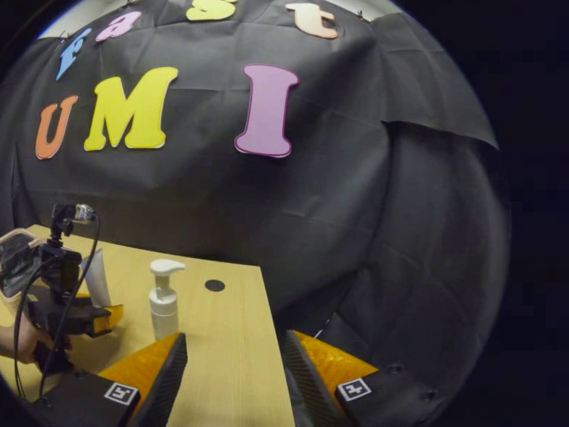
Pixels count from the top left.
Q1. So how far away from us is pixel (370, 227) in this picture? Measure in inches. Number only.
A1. 33.3

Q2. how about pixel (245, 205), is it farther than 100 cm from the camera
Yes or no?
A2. No

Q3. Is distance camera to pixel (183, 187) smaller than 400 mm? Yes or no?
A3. No

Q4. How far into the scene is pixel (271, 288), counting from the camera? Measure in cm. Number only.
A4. 81.4

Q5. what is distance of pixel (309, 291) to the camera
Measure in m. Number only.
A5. 0.845

